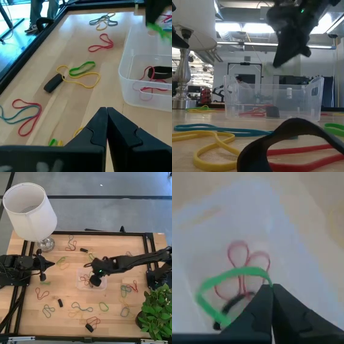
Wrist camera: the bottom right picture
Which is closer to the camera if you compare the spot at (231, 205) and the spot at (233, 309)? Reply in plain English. Between the spot at (231, 205) and the spot at (233, 309), the lens is nearest to the spot at (233, 309).
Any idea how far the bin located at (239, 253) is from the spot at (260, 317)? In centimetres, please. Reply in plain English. Taking depth into account, the bin located at (239, 253) and the spot at (260, 317) are 18.0 centimetres apart.
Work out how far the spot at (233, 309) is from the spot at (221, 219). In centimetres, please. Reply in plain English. Measured in 3D, the distance from the spot at (233, 309) to the spot at (221, 219) is 11.7 centimetres.
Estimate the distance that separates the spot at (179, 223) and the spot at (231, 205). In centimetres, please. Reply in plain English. Between the spot at (179, 223) and the spot at (231, 205), the distance is 7.6 centimetres.
